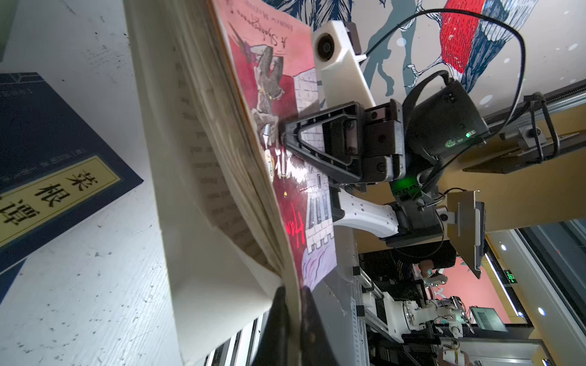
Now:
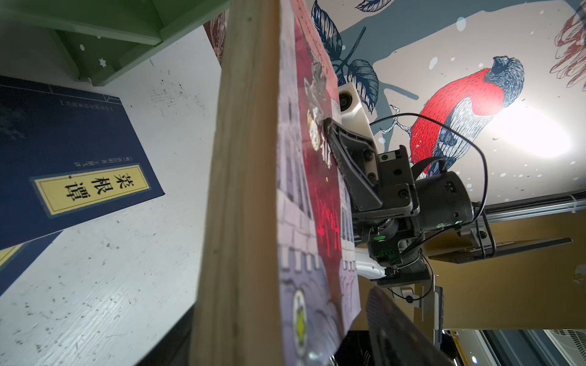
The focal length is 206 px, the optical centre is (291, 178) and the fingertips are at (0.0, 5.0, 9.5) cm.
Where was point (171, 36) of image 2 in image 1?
out of view
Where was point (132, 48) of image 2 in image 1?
out of view
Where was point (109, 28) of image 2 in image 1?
out of view
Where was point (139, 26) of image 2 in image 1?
out of view
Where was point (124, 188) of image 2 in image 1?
[87, 189]
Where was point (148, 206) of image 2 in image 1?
[132, 198]
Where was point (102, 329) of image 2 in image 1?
[122, 336]
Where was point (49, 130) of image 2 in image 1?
out of view
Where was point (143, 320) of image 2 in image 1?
[167, 312]
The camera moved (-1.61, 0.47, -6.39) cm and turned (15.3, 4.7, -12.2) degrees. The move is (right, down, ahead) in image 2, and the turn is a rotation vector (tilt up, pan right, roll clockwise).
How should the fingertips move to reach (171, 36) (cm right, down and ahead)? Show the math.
Same point in image 1: out of view, so can't triangulate
Depth ~ 19.4 cm
Right of the camera ~ -11.4 cm
Down from the camera ~ -12.6 cm
Offset = (right, down, depth) - fingertips = (-11.4, -12.6, 19.4) - (0.0, 5.0, 9.5) = (-11.4, -17.6, 9.9) cm
Between the fingers? no
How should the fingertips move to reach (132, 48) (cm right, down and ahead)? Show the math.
Same point in image 1: out of view, so can't triangulate
Depth ~ 20.7 cm
Right of the camera ~ -16.0 cm
Down from the camera ~ -12.3 cm
Offset = (right, down, depth) - fingertips = (-16.0, -12.3, 20.7) - (0.0, 5.0, 9.5) = (-16.0, -17.3, 11.2) cm
Between the fingers? no
